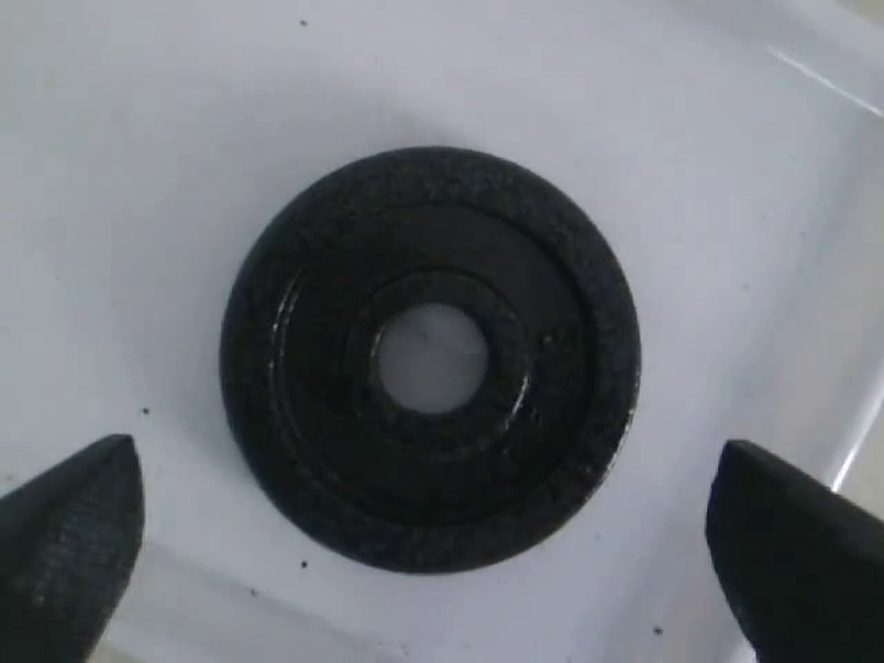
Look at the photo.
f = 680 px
the black plate - width:
9.2 cm.
3D dist the black plate at column 430, row 357 to the white tray at column 166, row 125:
8.1 cm.
